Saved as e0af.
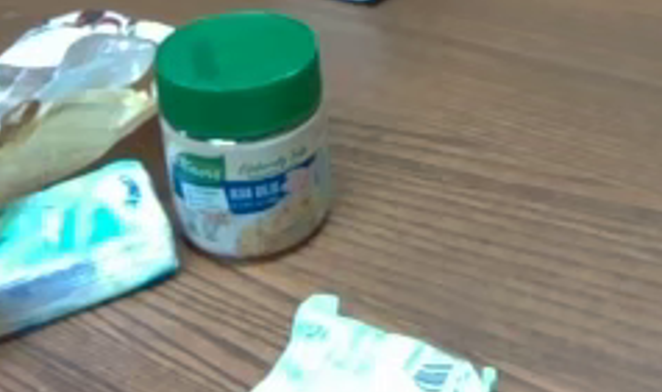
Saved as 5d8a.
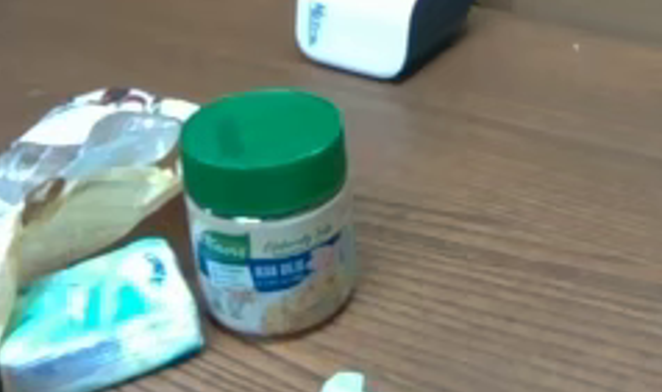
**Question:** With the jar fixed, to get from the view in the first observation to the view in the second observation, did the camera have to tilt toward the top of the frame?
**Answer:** yes

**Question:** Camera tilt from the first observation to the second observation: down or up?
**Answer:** up

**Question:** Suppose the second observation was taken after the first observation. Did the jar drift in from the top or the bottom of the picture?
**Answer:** the top

